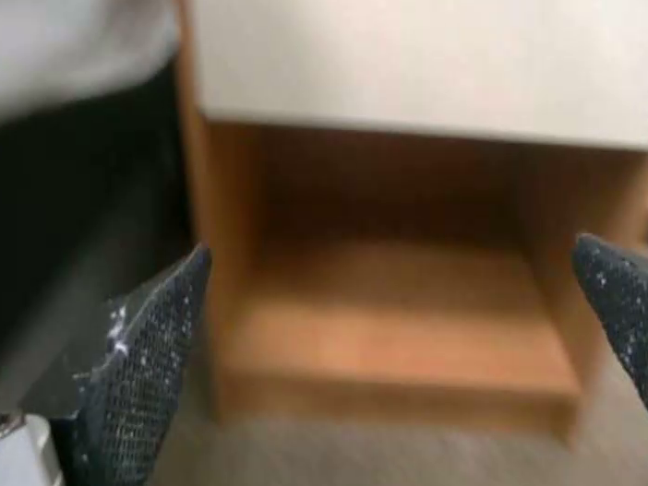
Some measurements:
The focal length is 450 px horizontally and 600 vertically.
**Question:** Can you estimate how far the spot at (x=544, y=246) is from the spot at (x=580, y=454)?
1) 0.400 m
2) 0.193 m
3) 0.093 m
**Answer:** 2)

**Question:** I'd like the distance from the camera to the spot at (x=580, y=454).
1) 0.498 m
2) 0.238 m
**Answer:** 1)

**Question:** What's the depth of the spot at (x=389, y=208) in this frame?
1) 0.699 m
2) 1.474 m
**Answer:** 1)

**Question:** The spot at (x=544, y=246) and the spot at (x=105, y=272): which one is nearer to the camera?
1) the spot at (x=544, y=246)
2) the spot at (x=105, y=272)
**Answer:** 2)

